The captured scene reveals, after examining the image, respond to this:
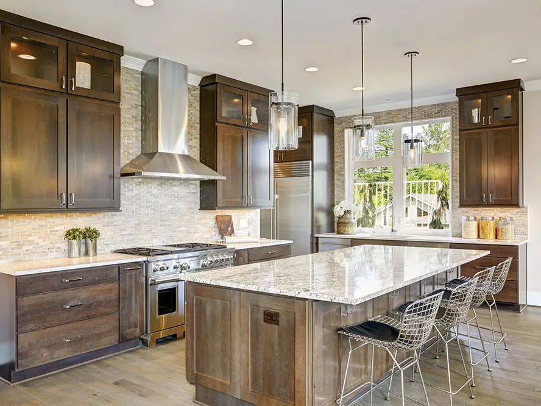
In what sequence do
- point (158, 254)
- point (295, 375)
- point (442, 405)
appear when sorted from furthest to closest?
point (158, 254), point (442, 405), point (295, 375)

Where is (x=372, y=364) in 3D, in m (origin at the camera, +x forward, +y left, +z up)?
(2.80, -0.64, -1.01)

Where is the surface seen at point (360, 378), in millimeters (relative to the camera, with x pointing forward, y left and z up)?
(2981, -602, -1171)

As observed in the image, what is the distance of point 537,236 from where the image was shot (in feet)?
19.3

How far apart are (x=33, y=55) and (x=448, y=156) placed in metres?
5.43

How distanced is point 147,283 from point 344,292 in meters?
2.38

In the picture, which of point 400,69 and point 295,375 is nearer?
point 295,375

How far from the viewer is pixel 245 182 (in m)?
5.70

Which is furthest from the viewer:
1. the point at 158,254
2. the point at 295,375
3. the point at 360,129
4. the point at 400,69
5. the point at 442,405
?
the point at 400,69

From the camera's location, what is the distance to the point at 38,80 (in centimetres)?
367

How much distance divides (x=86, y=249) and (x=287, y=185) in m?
3.80

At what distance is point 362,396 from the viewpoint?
3103mm

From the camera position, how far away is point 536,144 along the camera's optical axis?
19.3 feet

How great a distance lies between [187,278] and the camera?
9.57 ft

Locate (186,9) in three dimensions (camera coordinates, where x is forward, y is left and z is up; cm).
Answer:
(352, 66, 153)

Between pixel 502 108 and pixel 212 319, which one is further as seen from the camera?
pixel 502 108

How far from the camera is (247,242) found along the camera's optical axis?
5.62 m

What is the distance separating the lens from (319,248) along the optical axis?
23.2ft

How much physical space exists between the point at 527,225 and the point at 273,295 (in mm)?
4740

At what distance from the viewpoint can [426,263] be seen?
3.51 meters

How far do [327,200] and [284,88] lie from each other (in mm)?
2247

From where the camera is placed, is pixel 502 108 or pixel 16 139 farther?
pixel 502 108

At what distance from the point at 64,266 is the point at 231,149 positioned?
101 inches
